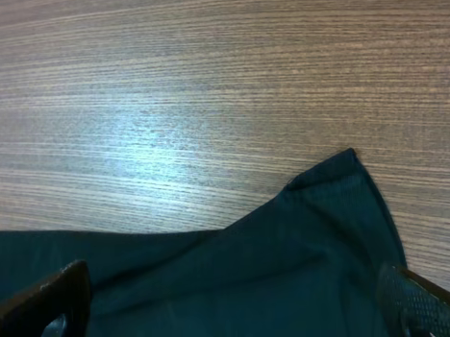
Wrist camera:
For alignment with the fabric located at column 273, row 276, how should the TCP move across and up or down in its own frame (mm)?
right: 20, then down: 75
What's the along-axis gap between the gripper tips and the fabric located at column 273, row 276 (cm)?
8
